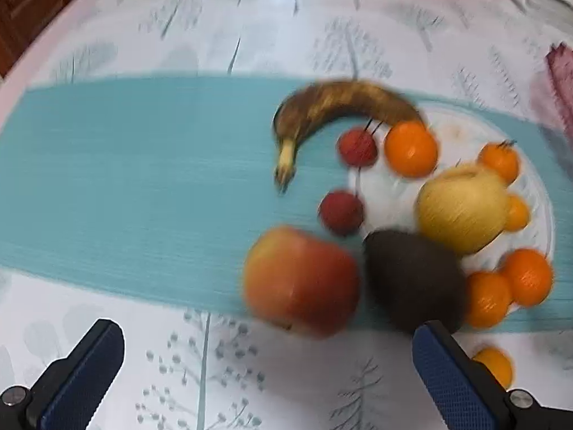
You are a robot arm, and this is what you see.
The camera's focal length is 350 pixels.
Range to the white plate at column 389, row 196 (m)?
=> Close to 0.255 metres.
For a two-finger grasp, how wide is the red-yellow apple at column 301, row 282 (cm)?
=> Roughly 6.5 centimetres.
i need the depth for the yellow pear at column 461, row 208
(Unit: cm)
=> Looks like 18.3 centimetres.
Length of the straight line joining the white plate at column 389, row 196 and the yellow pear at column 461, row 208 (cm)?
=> Somewhere around 7.6 centimetres.
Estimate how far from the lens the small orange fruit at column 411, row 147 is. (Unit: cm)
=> 23.6 centimetres.
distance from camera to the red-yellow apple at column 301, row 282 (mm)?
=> 167 millimetres or so.
